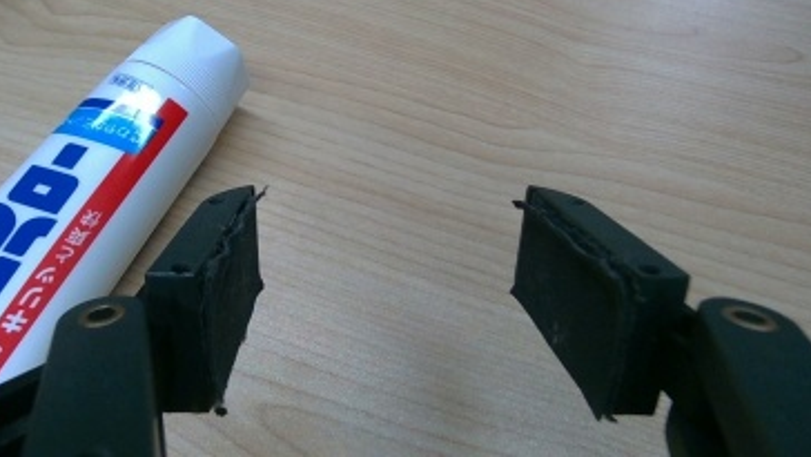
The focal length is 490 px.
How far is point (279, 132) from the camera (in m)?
0.187
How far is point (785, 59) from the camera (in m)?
0.215
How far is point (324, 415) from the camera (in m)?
0.130
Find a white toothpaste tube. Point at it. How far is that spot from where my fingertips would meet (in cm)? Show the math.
Where the fingertips would meet: at (385, 217), depth ≈ 11.2 cm
White toothpaste tube: at (41, 250), depth ≈ 12.7 cm
Forward = object depth - fingertip depth = 12.7 - 11.2 = 1.5 cm
Right of the fingertips ≈ -8.9 cm
Down from the fingertips ≈ 1.0 cm
Straight-line distance = √(forward² + right² + down²) = √(1.5² + (-8.9)² + 1.0²) = 9.1 cm
